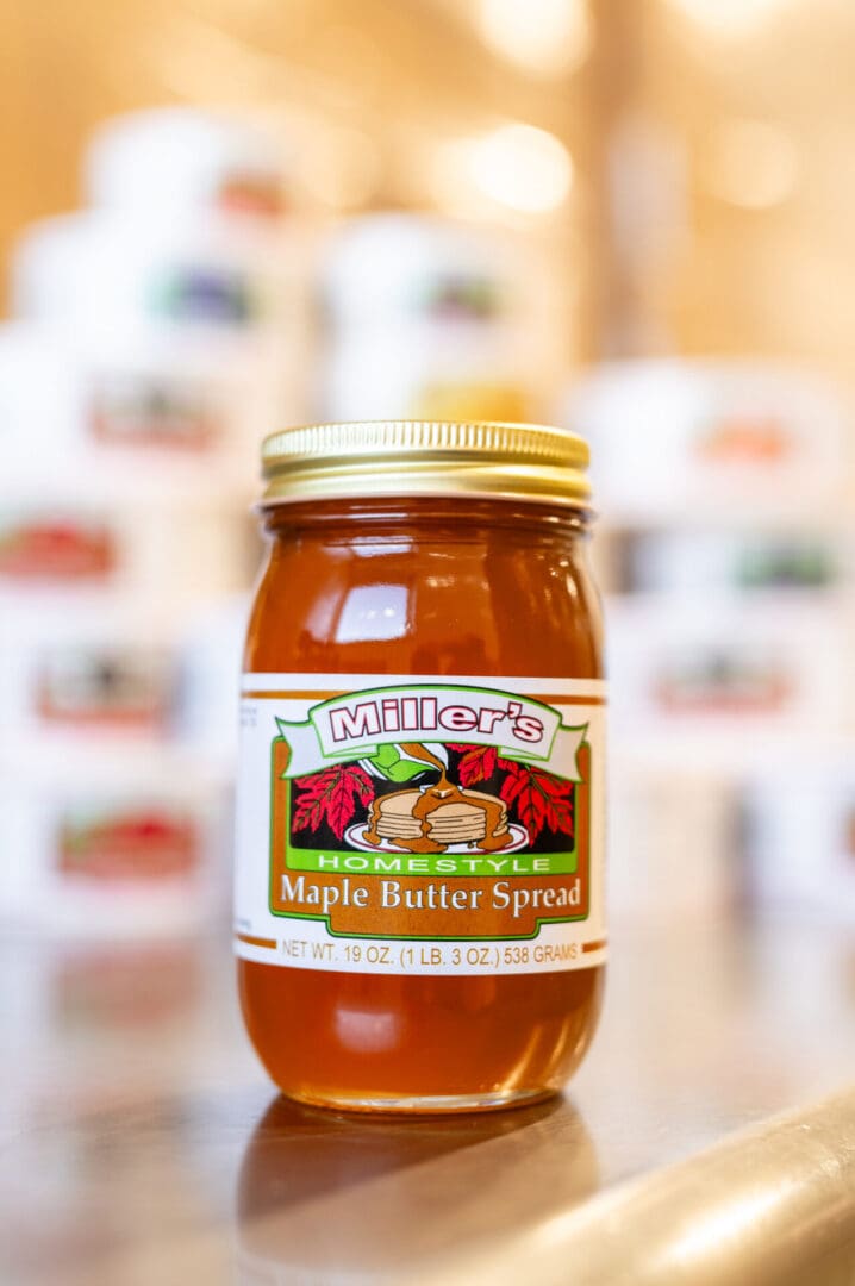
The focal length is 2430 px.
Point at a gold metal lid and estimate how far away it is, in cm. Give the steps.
Location: (425, 461)
Edge pixels: (261, 461), (585, 463)
Apparent size = sqrt((585 - 261)^2 + (463 - 461)^2) = 324 px
Real size ≈ 6.9 cm
Distance from the camera = focal length * real size / apparent size = 2430 * 6.9 / 324 = 51.8 cm
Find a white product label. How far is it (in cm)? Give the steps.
Location: (422, 823)
Edge pixels: (239, 818), (601, 829)
Apparent size = sqrt((601 - 239)^2 + (829 - 818)^2) = 362 px
Real size ≈ 7.6 cm
Distance from the camera = focal length * real size / apparent size = 2430 * 7.6 / 362 = 51.0 cm
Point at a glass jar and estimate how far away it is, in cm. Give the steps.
Location: (420, 767)
Edge pixels: (416, 1106), (425, 428)
Apparent size = sqrt((425 - 416)^2 + (1106 - 428)^2) = 678 px
Real size ≈ 14.4 cm
Distance from the camera = focal length * real size / apparent size = 2430 * 14.4 / 678 = 51.6 cm
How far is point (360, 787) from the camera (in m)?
0.510
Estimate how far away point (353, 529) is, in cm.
52.3
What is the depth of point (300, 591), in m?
0.526
